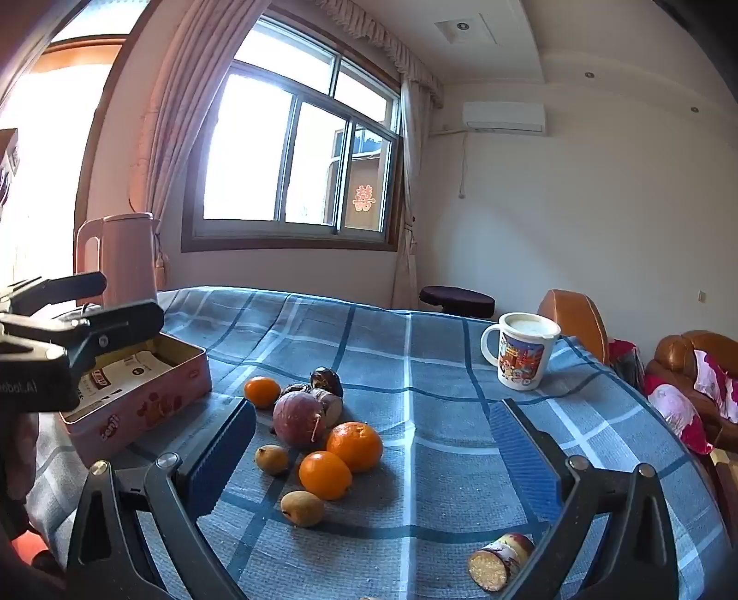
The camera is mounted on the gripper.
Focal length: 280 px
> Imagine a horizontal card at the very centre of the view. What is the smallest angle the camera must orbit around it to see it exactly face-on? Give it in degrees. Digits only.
77
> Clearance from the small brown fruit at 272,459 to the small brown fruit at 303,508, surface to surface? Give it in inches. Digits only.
1.4
